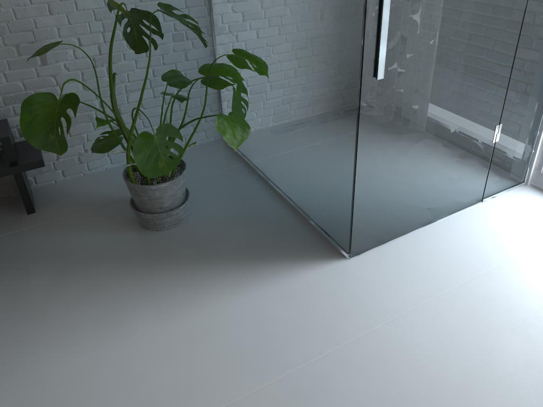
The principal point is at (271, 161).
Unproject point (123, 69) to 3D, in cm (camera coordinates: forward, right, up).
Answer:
(265, -83, 52)

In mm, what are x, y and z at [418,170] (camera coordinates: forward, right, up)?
(2048, 641, -40)

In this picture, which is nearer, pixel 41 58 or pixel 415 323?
pixel 415 323

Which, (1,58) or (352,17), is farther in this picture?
(1,58)

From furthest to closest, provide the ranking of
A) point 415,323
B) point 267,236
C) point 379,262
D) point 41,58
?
1. point 41,58
2. point 267,236
3. point 379,262
4. point 415,323

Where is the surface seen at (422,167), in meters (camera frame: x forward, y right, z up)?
(2.05, 0.66, -0.02)

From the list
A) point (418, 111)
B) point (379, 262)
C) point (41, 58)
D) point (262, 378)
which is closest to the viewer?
point (262, 378)

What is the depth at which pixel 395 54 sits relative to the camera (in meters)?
1.69

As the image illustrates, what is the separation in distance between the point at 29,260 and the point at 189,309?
0.84 meters

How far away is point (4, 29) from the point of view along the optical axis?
2.29 m

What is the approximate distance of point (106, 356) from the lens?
1.68 m

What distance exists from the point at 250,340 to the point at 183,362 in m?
0.25

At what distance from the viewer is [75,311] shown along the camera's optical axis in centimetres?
187

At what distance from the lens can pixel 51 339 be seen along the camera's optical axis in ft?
5.74

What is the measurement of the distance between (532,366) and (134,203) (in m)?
1.77

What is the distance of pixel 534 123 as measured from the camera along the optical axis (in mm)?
2343

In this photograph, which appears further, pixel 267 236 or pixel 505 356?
pixel 267 236

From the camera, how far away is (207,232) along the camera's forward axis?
228 centimetres

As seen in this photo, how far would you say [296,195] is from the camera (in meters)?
2.39

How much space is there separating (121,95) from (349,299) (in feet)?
5.62

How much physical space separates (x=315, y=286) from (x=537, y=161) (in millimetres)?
1431

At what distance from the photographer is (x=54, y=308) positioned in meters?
1.89

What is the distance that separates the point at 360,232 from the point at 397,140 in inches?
17.3
